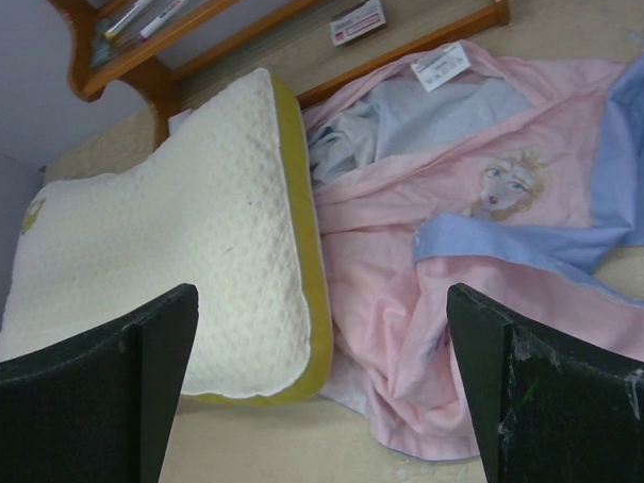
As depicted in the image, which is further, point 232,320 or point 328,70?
point 328,70

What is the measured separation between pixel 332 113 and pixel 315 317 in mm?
250

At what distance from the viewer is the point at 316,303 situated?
37.1 cm

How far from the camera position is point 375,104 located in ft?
1.511

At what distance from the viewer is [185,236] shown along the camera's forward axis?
441 mm

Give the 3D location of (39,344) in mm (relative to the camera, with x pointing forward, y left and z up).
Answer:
(531, 363, -132)

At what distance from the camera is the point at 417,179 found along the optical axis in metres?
0.414

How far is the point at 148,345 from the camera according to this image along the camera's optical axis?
10.7 cm

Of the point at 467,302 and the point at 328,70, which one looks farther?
the point at 328,70

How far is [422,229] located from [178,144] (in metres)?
0.314

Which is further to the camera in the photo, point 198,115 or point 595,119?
point 198,115

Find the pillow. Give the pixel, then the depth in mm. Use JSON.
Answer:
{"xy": [169, 254], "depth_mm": 460}

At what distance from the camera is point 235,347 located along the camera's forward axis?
371mm

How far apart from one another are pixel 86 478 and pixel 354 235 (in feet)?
1.175

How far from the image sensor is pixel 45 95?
0.703 m

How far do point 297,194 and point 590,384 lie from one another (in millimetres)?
349

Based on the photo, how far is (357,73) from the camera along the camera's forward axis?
49.2 centimetres

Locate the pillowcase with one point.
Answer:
(457,276)

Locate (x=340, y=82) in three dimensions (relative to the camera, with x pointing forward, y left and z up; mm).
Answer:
(502, -22, 190)
